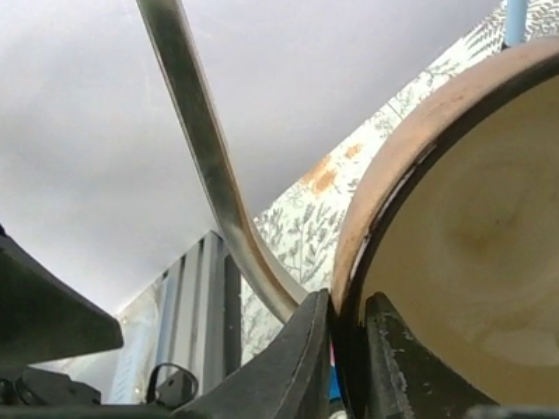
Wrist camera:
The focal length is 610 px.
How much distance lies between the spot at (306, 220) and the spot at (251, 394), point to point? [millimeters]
Around 437 millimeters.
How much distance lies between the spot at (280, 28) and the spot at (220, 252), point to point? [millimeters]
Around 236 millimeters.
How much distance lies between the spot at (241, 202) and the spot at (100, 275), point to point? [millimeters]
Around 552 millimeters.
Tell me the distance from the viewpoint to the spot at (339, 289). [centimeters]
Around 12.9 centimeters.
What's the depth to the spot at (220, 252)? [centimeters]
Around 64.9 centimeters.
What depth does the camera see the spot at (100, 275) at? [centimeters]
Around 69.6 centimeters.
